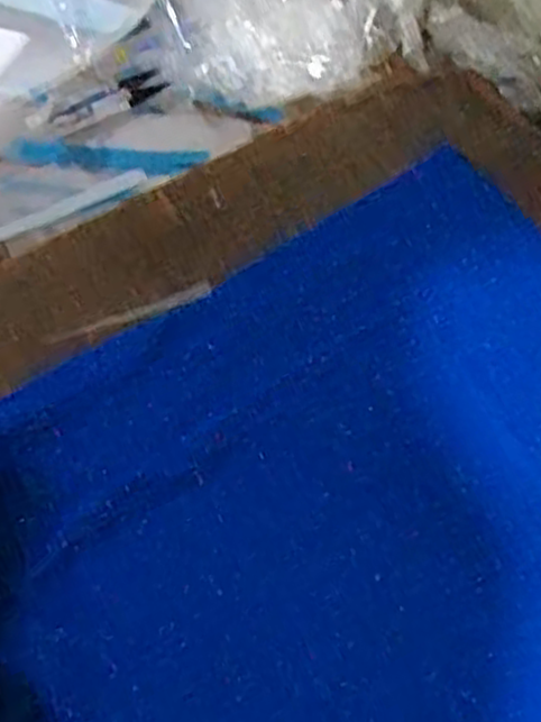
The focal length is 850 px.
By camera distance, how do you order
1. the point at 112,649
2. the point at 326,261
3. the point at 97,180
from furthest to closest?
1. the point at 97,180
2. the point at 326,261
3. the point at 112,649

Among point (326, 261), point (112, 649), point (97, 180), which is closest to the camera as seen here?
point (112, 649)

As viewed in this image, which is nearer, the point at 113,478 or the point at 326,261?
the point at 113,478

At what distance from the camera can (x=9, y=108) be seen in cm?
75.4

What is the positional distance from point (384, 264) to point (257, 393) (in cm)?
14.2

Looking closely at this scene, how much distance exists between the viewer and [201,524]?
0.604 meters

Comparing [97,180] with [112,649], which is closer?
[112,649]

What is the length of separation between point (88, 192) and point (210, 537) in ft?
1.069

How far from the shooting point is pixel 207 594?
59.8 centimetres

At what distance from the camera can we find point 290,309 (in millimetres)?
635

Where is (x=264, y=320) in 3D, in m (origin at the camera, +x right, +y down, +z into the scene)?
(-0.005, -0.031, 0.632)

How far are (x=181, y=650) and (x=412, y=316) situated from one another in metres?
0.294

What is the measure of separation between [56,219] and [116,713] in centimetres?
39.8

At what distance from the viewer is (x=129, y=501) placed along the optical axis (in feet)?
1.930

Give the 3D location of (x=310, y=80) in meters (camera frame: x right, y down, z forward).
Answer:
(0.037, -0.262, 0.776)

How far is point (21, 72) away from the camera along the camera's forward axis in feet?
2.546

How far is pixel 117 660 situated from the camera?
57.2 centimetres

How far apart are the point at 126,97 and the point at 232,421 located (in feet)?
1.126

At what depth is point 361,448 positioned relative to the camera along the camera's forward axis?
634mm

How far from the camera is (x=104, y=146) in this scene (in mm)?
760

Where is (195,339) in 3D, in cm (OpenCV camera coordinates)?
(-5.6, -1.7, 62.8)

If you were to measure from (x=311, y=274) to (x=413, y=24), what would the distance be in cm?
30.4
